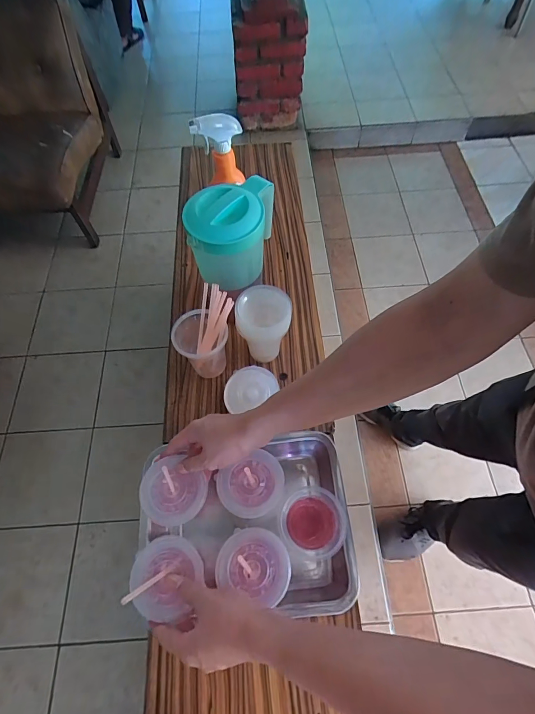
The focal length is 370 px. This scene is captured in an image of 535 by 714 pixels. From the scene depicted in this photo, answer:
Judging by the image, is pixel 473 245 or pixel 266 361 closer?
pixel 266 361

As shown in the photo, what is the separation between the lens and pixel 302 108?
1843 millimetres

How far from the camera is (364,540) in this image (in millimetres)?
1093

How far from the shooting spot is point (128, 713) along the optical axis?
36.09 inches

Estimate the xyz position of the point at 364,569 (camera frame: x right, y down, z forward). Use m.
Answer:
(0.280, 0.610, 1.060)

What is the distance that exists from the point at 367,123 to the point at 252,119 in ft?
1.924

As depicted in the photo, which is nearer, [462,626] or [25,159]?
[462,626]

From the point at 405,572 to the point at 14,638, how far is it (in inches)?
43.66

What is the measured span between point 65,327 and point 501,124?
7.470 ft

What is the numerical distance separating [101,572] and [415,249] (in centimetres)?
172.6

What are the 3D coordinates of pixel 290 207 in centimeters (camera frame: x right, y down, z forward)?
(5.6, -35.9, 88.6)

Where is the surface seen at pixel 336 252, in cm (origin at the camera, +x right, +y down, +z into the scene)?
(30.7, -46.6, 165.1)

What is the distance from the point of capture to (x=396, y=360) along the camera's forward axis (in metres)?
0.374

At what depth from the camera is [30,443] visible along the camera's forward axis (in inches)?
46.45

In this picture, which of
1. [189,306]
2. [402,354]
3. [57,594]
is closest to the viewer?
[402,354]

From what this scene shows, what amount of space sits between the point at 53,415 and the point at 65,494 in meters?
0.269

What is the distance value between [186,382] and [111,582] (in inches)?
30.58

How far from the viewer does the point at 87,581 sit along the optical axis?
3.499 feet

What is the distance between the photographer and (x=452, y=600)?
42.91 inches

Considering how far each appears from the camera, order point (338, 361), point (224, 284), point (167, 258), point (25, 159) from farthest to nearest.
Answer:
point (167, 258) > point (25, 159) > point (224, 284) > point (338, 361)

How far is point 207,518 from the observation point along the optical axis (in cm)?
61.4

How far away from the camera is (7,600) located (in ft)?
3.357

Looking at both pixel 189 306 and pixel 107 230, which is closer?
pixel 189 306
